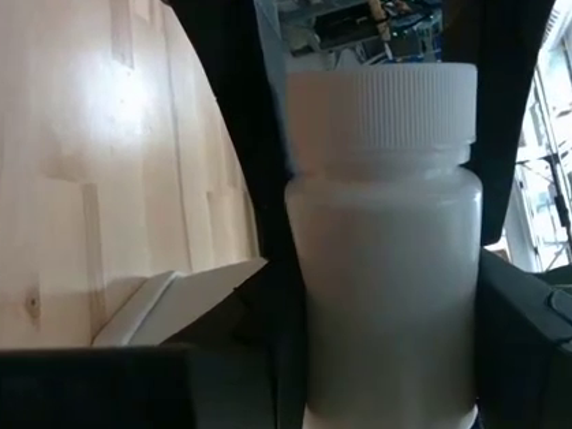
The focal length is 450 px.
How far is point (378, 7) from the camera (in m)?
3.250
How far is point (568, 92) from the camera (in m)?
4.142
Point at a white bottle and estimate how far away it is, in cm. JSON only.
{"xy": [382, 191], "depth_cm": 7.3}
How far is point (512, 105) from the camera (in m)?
0.085
